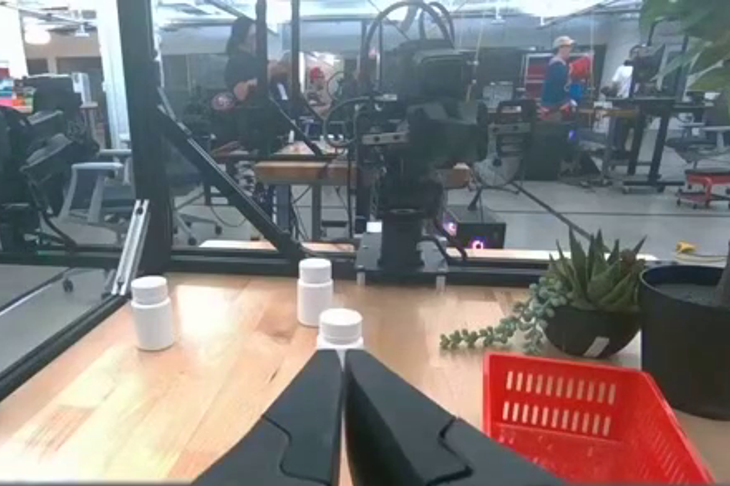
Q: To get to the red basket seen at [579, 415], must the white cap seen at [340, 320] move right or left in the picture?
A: Right.
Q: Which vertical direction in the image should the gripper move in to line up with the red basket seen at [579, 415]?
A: Down.
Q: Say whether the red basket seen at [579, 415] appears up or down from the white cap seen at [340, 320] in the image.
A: Down.
